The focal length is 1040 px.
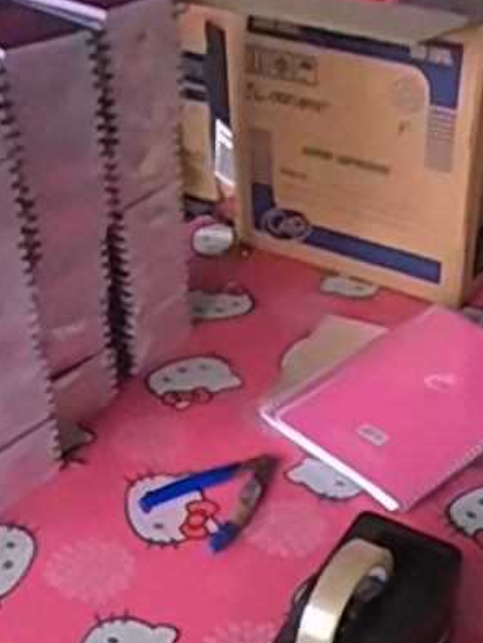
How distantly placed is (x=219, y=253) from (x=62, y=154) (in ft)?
1.368

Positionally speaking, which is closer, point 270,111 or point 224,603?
point 224,603

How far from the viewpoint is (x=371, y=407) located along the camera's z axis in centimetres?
92.0

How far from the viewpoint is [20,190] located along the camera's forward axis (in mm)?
775

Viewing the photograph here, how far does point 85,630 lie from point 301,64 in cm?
62.2

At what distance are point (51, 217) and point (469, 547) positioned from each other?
42.8 cm

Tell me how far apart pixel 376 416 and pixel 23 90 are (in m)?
0.394

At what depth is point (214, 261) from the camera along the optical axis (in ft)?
4.020

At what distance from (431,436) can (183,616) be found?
0.903 feet

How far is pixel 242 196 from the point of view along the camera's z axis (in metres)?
1.223

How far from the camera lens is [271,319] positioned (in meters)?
1.103

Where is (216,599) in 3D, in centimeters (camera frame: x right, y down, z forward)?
(-1.9, 20.6, 76.0)

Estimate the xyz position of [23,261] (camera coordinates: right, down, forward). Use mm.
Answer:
(-162, -44, 790)

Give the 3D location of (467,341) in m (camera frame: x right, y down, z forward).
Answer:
(0.217, 0.020, 0.986)

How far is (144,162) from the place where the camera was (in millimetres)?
941

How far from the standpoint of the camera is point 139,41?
2.858ft

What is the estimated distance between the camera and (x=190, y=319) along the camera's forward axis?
1064 millimetres

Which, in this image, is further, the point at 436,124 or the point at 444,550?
the point at 436,124

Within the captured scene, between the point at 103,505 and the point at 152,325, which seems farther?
the point at 152,325

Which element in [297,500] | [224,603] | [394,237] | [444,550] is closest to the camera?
[444,550]

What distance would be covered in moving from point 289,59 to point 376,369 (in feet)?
1.131

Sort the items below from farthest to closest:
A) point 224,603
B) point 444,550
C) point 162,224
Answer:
point 162,224 → point 224,603 → point 444,550

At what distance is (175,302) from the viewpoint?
1043mm
